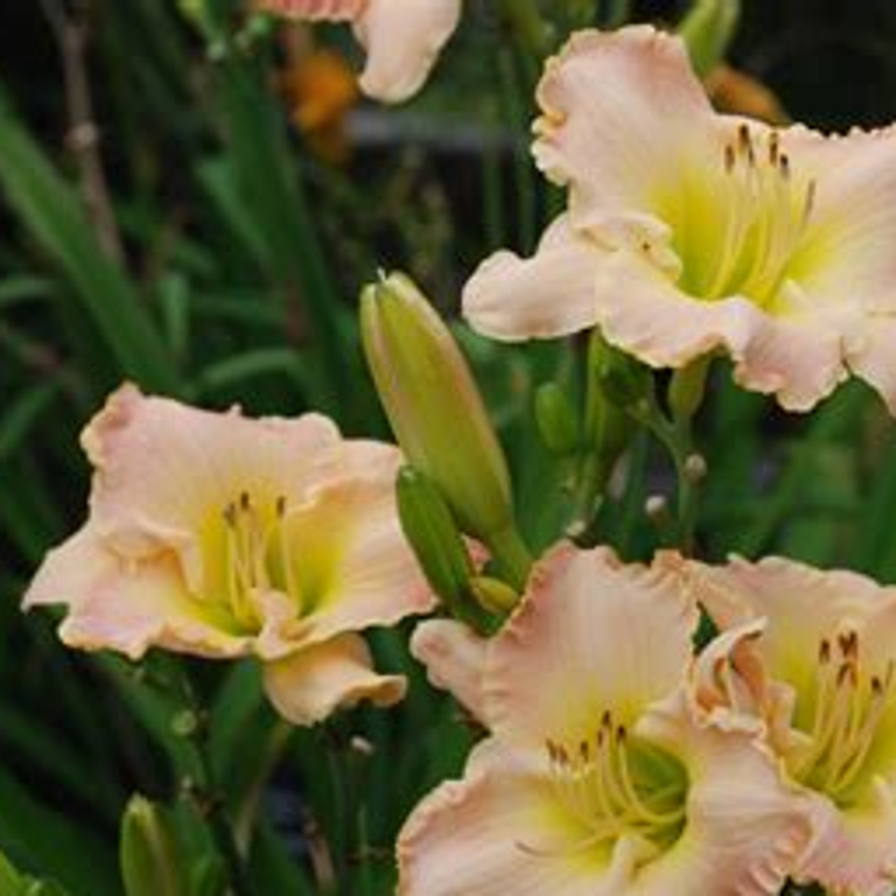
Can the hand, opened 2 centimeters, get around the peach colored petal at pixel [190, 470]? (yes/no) no
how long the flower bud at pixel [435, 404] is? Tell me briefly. Maybe 7.2 centimeters.
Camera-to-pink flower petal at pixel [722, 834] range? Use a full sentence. The pink flower petal at pixel [722, 834] sits about 93.7 centimeters away.
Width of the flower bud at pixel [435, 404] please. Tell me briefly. Probably around 2.4 centimeters.
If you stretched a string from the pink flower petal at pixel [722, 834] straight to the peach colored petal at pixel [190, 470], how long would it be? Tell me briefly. I get 19.5 centimeters.
